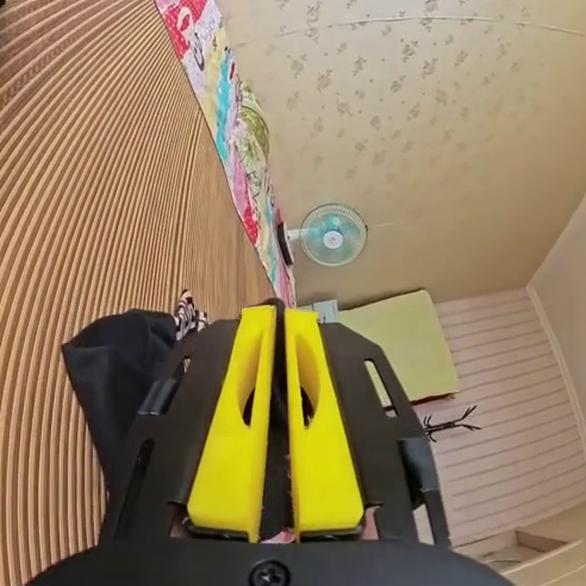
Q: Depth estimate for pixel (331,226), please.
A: I'd estimate 237.6 centimeters.
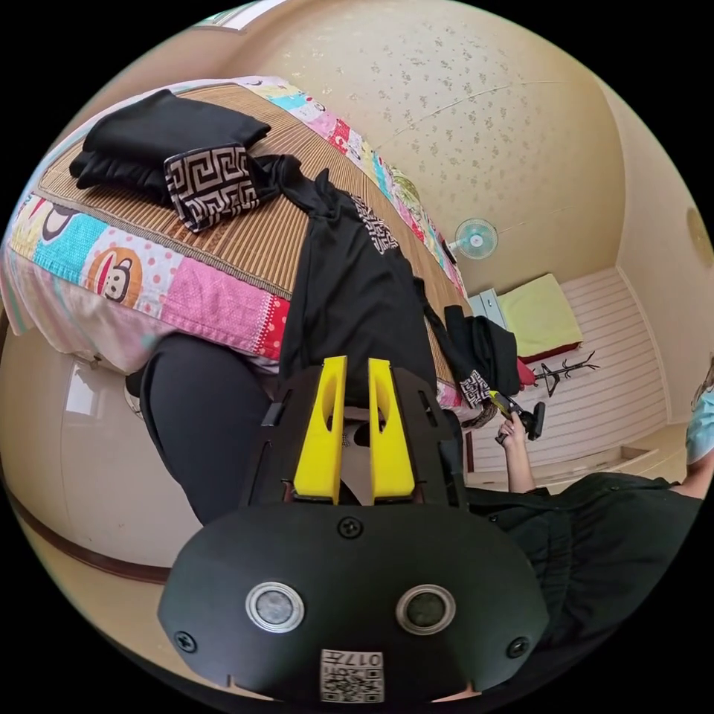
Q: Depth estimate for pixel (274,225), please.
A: I'd estimate 35.4 centimeters.
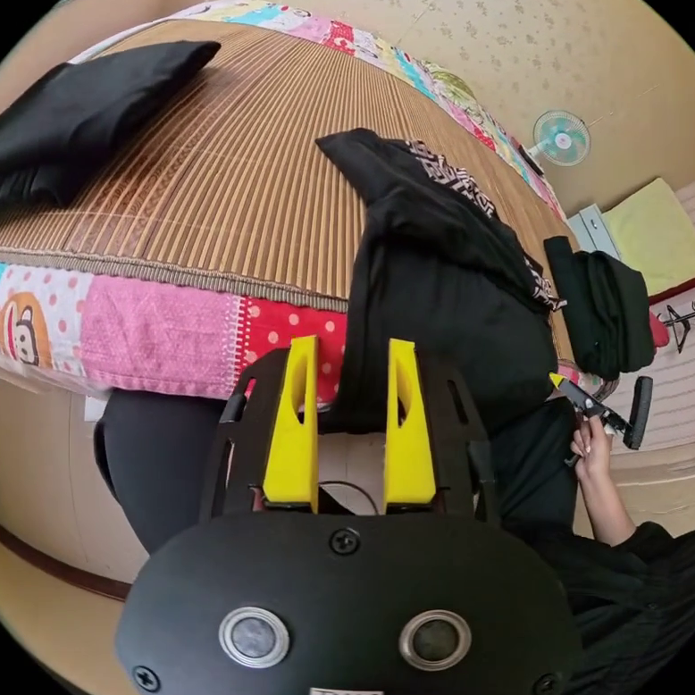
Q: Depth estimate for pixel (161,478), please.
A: I'd estimate 17.4 centimeters.
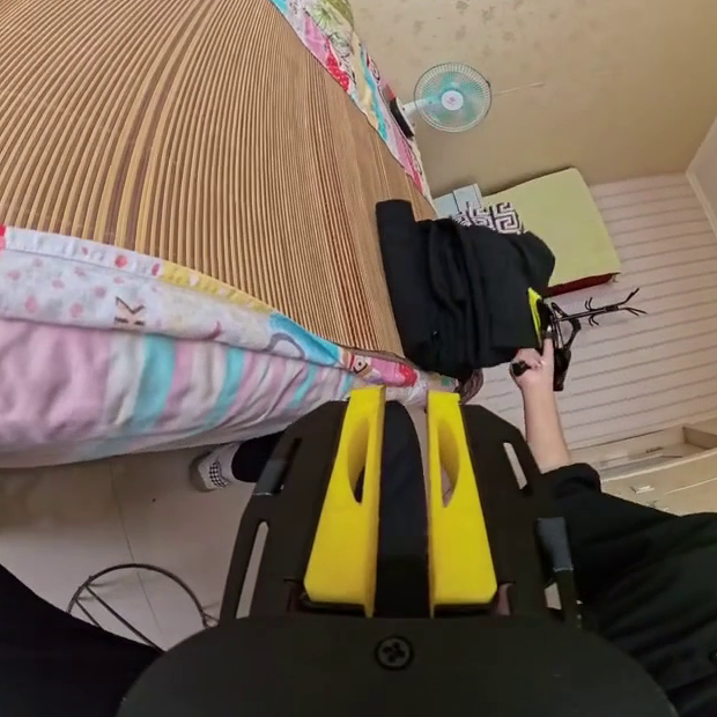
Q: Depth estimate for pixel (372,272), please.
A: I'd estimate 84.6 centimeters.
